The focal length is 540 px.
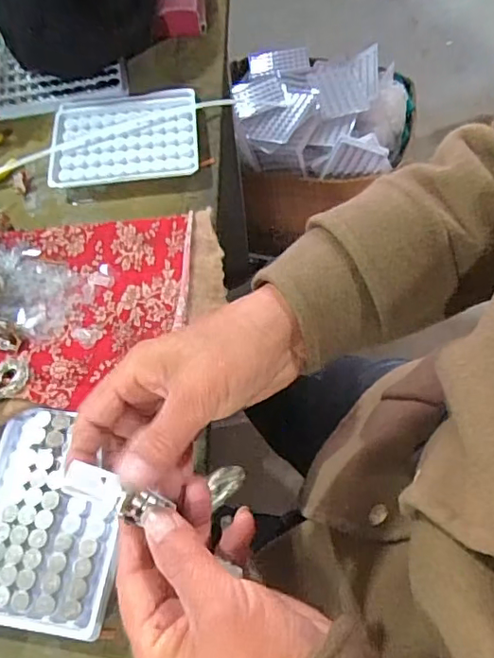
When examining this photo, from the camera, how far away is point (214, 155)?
0.482m

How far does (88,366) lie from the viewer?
1.264 ft

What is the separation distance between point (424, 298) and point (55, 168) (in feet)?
1.095

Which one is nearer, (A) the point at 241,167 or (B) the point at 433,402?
(B) the point at 433,402

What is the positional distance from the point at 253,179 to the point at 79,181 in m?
0.551

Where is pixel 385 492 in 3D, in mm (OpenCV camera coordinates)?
(93, 109, 354)

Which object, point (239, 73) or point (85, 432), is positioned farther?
point (239, 73)

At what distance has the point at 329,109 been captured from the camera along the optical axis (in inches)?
38.50

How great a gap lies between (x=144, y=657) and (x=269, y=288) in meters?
0.182

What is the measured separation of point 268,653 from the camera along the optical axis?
0.218m

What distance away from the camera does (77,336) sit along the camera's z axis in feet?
1.310

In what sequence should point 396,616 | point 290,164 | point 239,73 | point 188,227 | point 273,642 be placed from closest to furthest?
point 273,642
point 396,616
point 188,227
point 290,164
point 239,73

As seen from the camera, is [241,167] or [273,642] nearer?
[273,642]

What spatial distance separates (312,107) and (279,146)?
95mm

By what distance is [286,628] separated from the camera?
0.226 m

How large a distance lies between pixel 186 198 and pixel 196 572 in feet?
1.051

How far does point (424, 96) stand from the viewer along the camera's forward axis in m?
1.473

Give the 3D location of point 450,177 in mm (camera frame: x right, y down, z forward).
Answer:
(117, -87, 307)

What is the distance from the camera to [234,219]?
3.533 ft

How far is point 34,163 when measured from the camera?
487 mm

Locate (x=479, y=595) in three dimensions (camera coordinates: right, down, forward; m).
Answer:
(0.091, 0.104, 0.206)

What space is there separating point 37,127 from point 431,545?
1.581 feet

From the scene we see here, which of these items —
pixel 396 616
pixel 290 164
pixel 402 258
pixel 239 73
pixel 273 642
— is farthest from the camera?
pixel 239 73
